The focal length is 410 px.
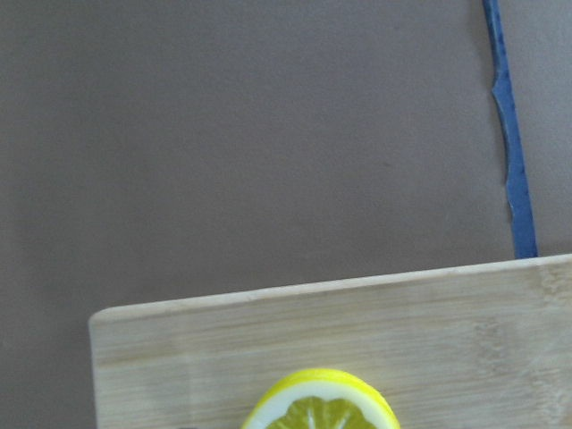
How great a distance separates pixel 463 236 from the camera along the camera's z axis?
0.184 metres

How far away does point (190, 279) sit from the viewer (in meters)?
0.181

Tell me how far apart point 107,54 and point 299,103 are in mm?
89

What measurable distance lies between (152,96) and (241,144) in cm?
4.6

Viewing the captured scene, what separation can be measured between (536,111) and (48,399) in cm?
25.1

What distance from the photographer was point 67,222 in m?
0.182

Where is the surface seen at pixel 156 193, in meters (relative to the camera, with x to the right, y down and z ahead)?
(-0.058, -0.009, 0.183)

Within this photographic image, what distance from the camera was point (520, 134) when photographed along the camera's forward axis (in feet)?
0.615

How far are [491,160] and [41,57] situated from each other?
0.208 metres

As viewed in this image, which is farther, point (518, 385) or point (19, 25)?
point (19, 25)

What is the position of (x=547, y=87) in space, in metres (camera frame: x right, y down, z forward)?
(0.120, -0.058, 0.189)

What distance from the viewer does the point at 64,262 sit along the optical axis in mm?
181

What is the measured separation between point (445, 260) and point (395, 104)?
74 mm

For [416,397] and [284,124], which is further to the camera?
[284,124]

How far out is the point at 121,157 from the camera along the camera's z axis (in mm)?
184

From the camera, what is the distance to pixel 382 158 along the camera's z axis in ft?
0.610

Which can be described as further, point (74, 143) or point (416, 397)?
point (74, 143)

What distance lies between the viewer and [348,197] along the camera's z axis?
0.606ft

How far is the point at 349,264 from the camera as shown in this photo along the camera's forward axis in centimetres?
18.3

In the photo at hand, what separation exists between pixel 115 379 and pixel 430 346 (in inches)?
4.93

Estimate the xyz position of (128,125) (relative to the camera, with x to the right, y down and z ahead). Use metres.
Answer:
(-0.071, -0.039, 0.185)
